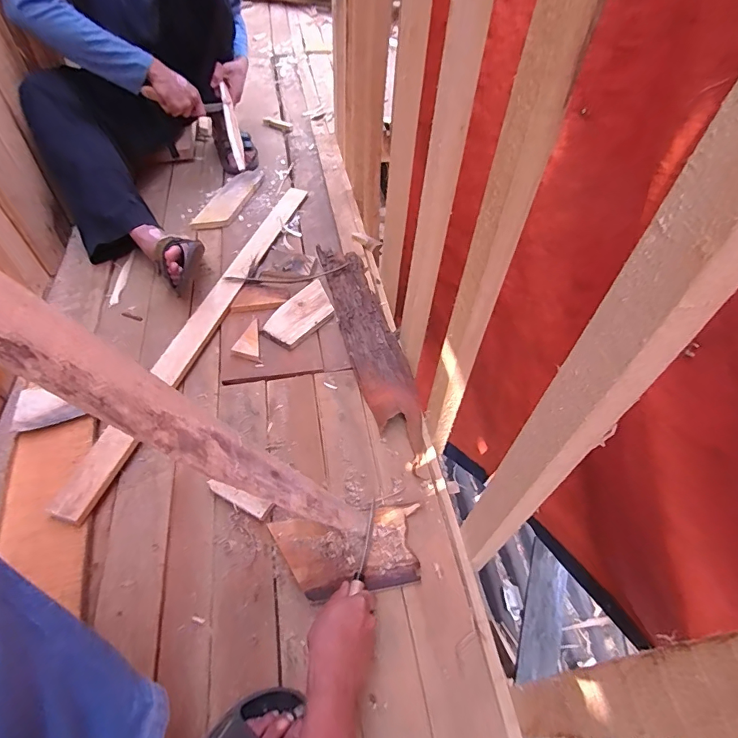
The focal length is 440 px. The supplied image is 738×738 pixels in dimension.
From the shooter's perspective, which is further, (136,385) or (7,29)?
(7,29)

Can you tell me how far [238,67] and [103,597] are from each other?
124.3 cm

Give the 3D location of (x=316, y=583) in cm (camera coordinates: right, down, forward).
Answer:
(-7.3, 30.0, 61.9)

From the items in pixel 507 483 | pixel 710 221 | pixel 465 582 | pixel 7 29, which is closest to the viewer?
pixel 710 221

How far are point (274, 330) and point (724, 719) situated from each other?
0.792 metres

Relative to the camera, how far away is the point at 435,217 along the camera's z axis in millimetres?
665

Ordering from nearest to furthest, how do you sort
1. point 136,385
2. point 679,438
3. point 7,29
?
point 136,385 < point 679,438 < point 7,29

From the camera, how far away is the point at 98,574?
620mm

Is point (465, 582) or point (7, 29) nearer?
point (465, 582)

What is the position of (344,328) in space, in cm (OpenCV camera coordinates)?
(-4.8, -8.1, 88.7)

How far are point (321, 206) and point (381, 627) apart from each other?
1.015m

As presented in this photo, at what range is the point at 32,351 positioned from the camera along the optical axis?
30.4 centimetres

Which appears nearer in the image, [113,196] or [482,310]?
[482,310]

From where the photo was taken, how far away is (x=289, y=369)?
2.810ft

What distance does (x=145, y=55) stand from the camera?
96.7 cm

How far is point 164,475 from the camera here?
0.713 m

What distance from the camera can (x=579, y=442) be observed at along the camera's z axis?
0.378 m

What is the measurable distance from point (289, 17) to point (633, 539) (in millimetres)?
2630

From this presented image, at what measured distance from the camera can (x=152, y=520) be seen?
26.33 inches

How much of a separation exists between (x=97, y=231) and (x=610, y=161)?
1.021 m

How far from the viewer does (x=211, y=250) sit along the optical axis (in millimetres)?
1073

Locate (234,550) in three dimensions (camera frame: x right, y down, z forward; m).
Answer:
(-0.199, 0.268, 0.653)

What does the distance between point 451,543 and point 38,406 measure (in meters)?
0.700
